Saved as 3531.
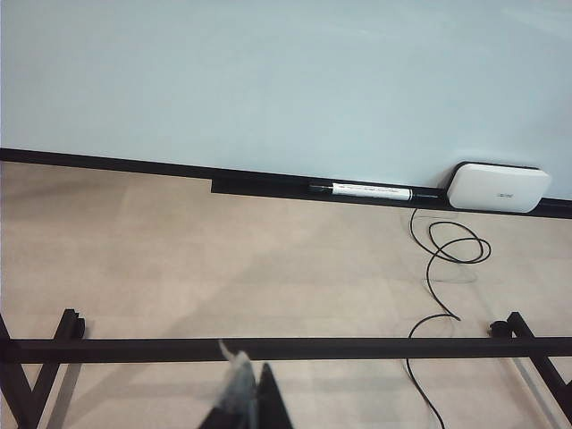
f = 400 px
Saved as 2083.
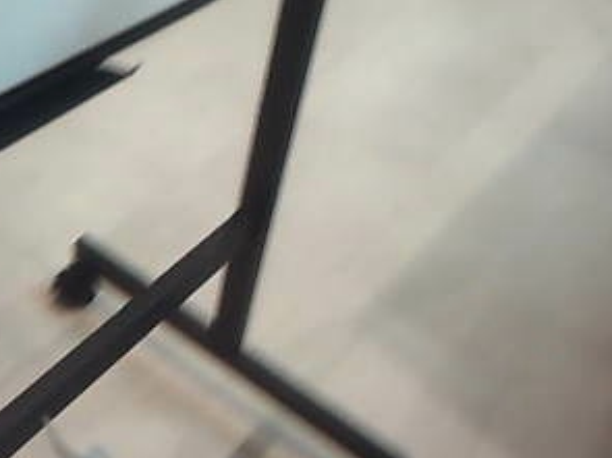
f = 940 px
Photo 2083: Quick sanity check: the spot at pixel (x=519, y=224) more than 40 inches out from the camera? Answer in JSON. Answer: {"value": true}
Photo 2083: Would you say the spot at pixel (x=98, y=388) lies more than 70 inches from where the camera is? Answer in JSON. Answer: {"value": false}
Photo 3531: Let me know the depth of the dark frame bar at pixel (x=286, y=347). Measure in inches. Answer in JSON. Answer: {"value_in": 28.3}
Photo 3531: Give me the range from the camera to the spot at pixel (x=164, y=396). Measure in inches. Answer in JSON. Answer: {"value_in": 37.8}
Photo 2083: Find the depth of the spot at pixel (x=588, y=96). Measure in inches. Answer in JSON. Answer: {"value_in": 79.8}
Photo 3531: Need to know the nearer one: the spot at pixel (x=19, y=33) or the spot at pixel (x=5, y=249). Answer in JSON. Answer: {"value": "spot at pixel (x=19, y=33)"}
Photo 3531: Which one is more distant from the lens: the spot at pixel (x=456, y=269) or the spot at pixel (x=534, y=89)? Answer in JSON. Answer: {"value": "spot at pixel (x=456, y=269)"}
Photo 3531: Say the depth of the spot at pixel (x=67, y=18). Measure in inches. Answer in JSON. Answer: {"value_in": 14.8}
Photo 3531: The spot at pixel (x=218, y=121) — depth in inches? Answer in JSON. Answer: {"value_in": 17.9}
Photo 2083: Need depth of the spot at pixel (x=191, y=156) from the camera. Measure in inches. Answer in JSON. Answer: {"value_in": 65.1}
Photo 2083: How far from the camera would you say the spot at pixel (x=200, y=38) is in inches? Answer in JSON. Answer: {"value_in": 76.6}
